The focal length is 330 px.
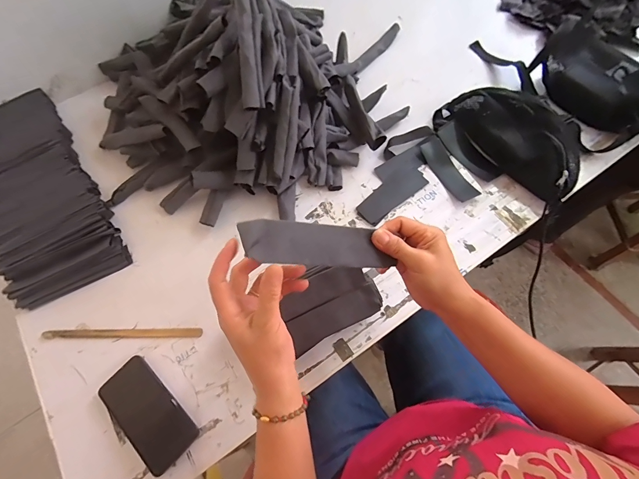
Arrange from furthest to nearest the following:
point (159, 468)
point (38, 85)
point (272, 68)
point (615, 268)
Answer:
point (615, 268), point (38, 85), point (272, 68), point (159, 468)

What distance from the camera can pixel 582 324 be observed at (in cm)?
132.1

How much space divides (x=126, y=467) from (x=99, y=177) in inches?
21.76

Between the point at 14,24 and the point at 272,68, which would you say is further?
the point at 14,24

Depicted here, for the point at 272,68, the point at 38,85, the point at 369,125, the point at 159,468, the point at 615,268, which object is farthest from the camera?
the point at 615,268

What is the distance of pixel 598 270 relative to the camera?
4.484 ft

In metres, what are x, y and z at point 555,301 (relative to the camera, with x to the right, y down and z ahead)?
(0.981, 0.259, 1.366)

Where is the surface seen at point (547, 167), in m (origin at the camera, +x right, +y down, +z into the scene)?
(0.415, -0.131, 0.603)

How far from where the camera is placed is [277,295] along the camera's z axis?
0.322 metres

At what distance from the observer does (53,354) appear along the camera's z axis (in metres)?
0.539

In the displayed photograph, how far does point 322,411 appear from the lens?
54.0 cm

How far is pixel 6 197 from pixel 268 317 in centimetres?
64.3

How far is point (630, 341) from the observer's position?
4.122 ft

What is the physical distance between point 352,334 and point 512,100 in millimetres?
542

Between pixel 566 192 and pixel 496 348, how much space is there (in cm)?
41.1

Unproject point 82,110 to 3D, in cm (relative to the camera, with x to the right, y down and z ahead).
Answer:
(-55.2, -30.2, 76.7)

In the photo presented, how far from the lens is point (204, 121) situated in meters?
0.576

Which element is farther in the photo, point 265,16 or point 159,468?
point 265,16

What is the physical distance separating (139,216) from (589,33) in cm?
103.3

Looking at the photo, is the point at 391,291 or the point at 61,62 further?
the point at 61,62

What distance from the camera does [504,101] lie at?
63.7cm

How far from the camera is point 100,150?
2.383 feet

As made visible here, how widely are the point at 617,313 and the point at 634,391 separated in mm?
641
